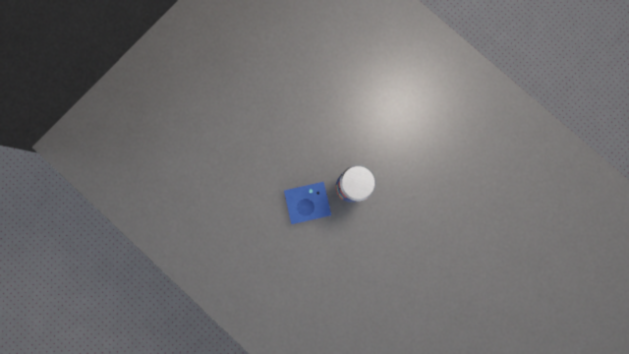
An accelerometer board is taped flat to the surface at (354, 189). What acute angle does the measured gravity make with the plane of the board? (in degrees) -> 90
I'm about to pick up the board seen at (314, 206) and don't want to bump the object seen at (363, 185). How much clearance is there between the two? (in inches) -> 0.9
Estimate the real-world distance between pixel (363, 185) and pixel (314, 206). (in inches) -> 5.6
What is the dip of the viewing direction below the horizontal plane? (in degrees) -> 85
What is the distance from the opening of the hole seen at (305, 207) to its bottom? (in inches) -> 0.5
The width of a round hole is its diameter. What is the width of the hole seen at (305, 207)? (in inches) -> 1.4
